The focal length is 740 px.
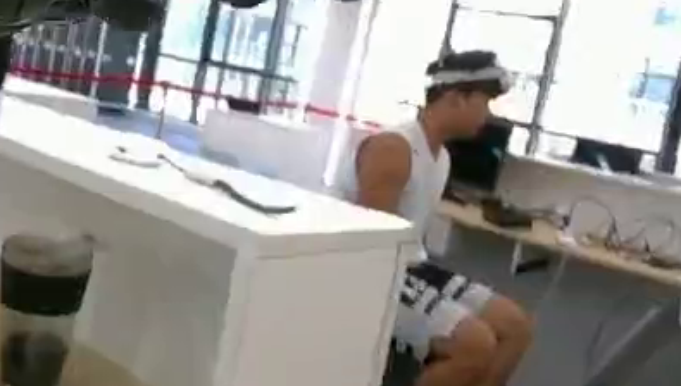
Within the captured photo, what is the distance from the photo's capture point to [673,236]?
2363 millimetres

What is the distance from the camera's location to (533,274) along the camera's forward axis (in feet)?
8.275

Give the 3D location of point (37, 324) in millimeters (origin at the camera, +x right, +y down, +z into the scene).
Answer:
(-282, 123, 664)

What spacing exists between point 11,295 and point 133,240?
0.152 m

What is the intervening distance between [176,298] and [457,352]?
4.165 ft

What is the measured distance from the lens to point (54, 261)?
26.06 inches

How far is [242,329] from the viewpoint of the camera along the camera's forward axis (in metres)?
0.468

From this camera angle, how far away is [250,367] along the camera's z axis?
1.584 ft

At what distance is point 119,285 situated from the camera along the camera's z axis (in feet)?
2.588

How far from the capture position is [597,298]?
2417 mm

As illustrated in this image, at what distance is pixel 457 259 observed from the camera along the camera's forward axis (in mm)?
2607

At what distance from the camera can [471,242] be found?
2.586 meters

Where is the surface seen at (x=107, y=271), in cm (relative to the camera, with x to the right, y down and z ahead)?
(-26.0, 8.7, 80.3)

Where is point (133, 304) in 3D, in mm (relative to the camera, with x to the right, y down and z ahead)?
(-223, 119, 778)
